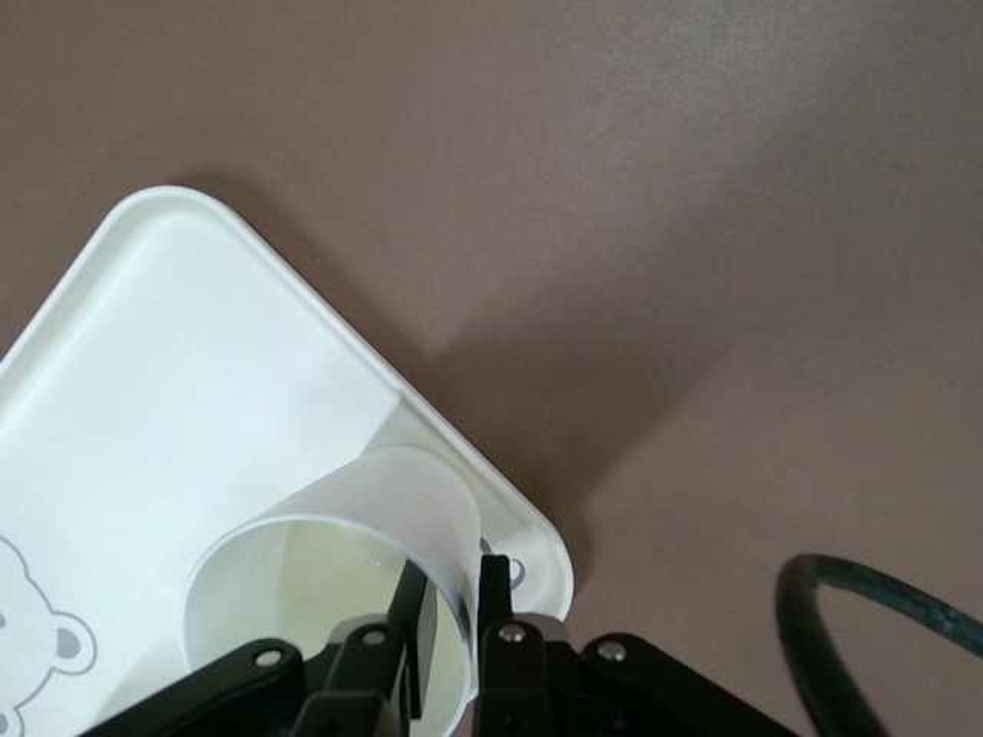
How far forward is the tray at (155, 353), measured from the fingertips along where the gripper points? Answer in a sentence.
The tray at (155, 353) is 7.2 cm ahead.
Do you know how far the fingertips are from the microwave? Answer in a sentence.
I can't see the microwave here.
